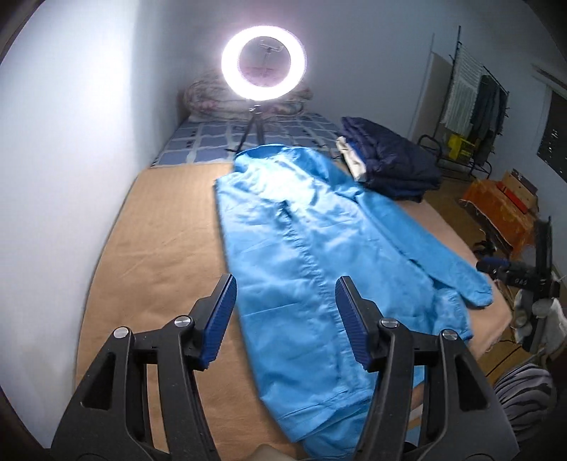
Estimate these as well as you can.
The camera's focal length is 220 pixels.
Which is farther out, the spot at pixel (325,123) or the bed located at (149,255)?
The spot at pixel (325,123)
At what distance from the camera does the spot at pixel (395,169) appear? Round it.
Roughly 52 cm
which of the spot at pixel (139,316) and the spot at pixel (135,186) does the camera see from farther away
The spot at pixel (135,186)
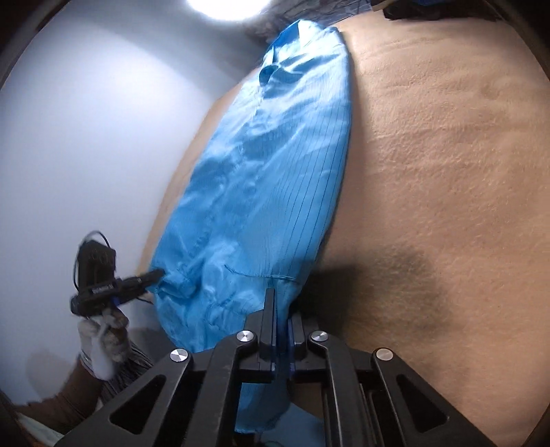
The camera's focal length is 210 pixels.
Which is farther out, the spot at pixel (283,198) or the spot at pixel (342,355)?
The spot at pixel (283,198)
At what distance from the camera does the spot at pixel (394,159) appear? Round it.
Roughly 12 cm
which of the spot at pixel (128,170) and the spot at pixel (433,171) does the camera see from farther away
The spot at pixel (128,170)
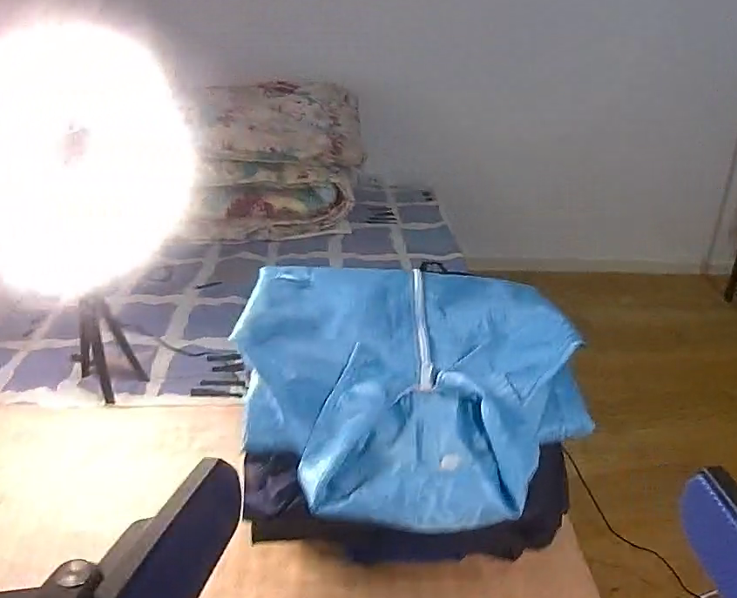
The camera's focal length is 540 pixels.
Which is farther out, the spot at pixel (683,331) or the spot at pixel (368,534)?
The spot at pixel (683,331)
At what distance from the camera does the folded light-blue jacket located at (415,399) appear? Round it.
Roughly 47 cm
which of the spot at pixel (310,171) and the spot at pixel (614,548) does the camera see from farther away
The spot at pixel (310,171)
